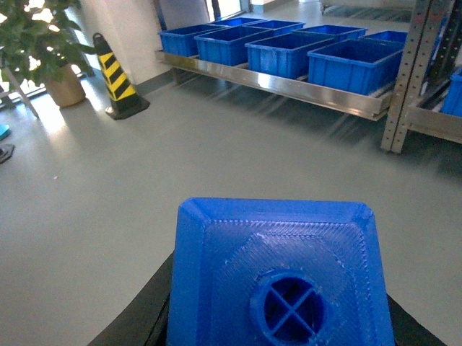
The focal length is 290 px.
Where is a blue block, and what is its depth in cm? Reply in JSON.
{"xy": [278, 273], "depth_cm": 6.4}
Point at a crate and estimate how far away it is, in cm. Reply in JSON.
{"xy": [359, 66], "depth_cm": 136.3}
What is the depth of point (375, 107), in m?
1.370
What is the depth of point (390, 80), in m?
1.561
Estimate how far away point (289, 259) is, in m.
0.065
